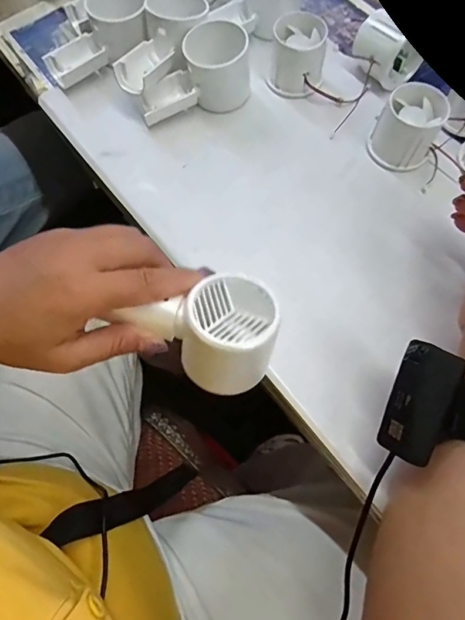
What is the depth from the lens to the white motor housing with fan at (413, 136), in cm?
37.4
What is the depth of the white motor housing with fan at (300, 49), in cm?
40.6
